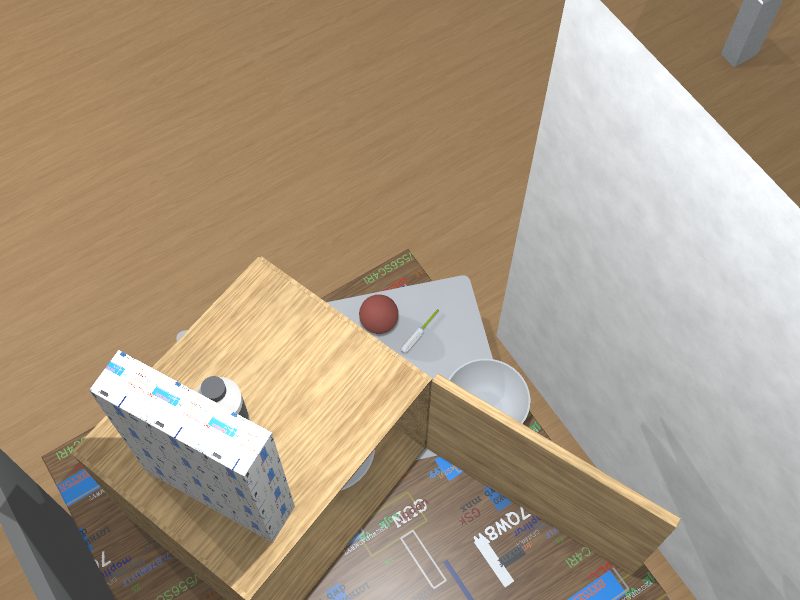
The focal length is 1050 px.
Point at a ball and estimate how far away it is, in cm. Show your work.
Position in the image: (378, 314)
Edges: (359, 314), (398, 314)
Size in pixels = 398 - 359 = 39 px
Actual size ≈ 6.5 cm
Distance = focal length · actual size / size in pixels = 1050 · 6.5 / 39 = 175.0 cm
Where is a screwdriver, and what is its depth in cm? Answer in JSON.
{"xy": [415, 336], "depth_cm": 176.7}
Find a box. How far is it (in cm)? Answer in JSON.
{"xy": [196, 445], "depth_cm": 109.2}
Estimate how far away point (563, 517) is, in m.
1.570
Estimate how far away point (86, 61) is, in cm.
294.9
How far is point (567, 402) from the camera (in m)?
2.373
